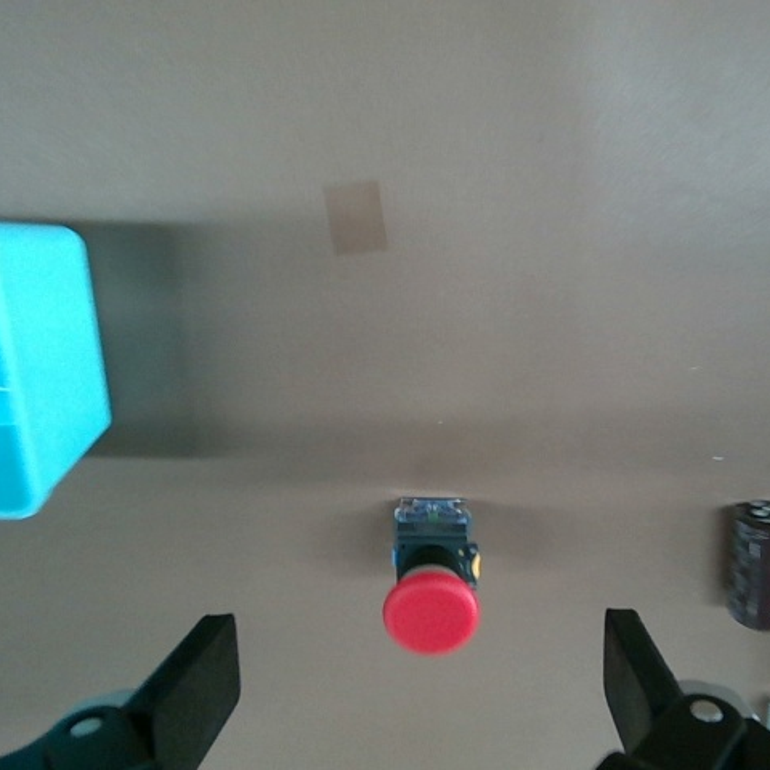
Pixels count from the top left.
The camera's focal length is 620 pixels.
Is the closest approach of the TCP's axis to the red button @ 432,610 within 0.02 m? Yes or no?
no

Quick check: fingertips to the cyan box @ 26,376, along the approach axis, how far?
0.061 m in the pointing direction.

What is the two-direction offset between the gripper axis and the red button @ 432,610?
The in-plane displacement from the gripper axis to the red button @ 432,610 amounts to 0.002 m to the left and 0.032 m down.

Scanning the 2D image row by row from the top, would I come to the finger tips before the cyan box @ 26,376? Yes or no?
No.

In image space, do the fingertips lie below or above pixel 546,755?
In the camera image, the fingertips are above pixel 546,755.

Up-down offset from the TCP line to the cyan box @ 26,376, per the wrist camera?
Roughly 0.063 m up.

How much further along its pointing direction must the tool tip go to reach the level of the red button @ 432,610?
Something like 0.081 m.

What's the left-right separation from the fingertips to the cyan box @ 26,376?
For the cyan box @ 26,376: 0.146 m to the left.

